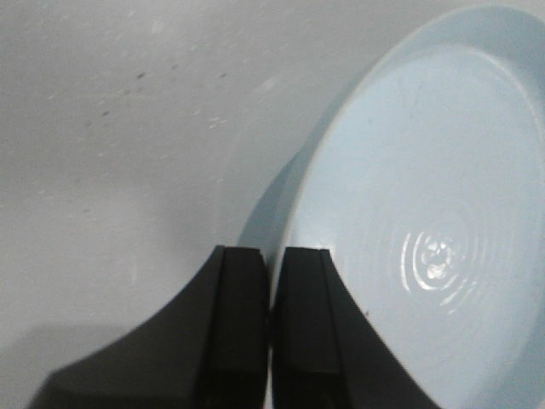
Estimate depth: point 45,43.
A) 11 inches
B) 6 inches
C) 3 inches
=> B)
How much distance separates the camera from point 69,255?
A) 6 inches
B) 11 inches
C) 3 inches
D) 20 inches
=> A)
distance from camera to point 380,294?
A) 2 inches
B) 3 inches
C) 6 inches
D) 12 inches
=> C)
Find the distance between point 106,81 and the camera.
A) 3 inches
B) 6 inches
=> B)
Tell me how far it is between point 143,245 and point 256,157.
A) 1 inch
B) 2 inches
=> B)
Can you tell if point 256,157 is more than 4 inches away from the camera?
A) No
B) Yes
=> B)
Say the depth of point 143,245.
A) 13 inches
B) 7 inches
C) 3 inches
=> B)
